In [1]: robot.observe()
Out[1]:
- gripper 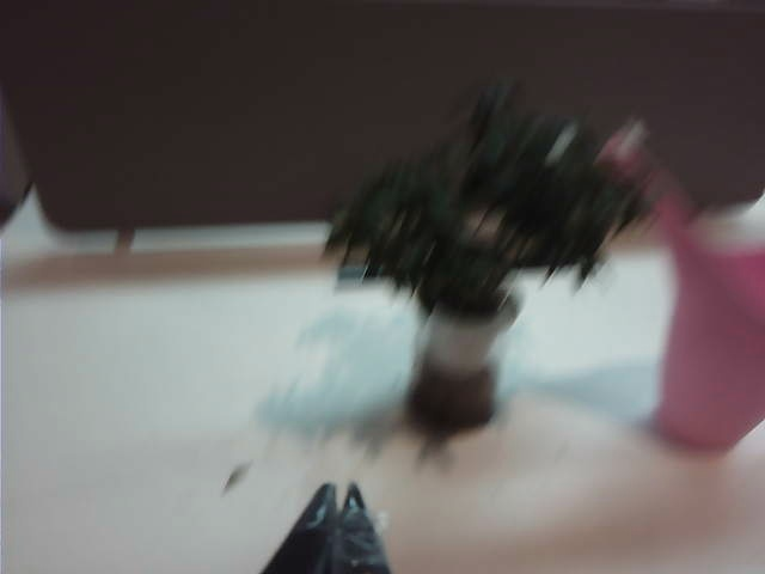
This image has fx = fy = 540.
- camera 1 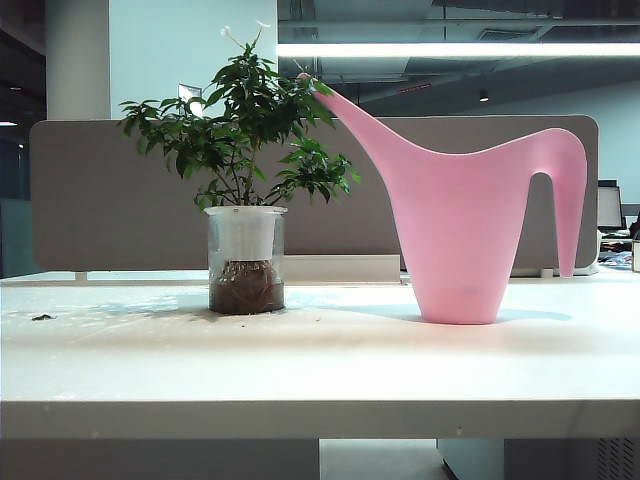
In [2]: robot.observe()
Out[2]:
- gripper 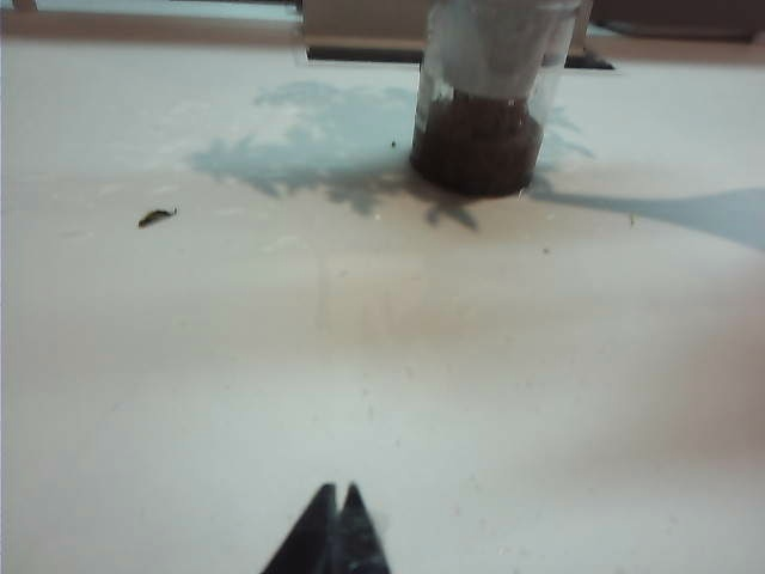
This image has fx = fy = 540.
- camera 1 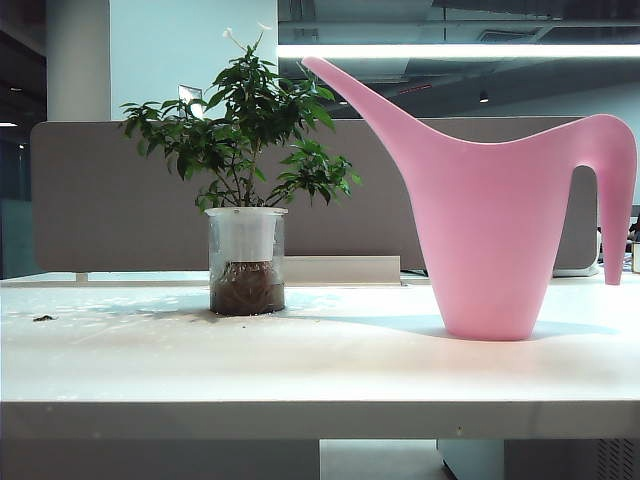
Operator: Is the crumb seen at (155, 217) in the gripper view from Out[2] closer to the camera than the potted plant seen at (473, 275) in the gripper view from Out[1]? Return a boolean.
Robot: true
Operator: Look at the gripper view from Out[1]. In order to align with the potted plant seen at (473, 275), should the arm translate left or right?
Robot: right
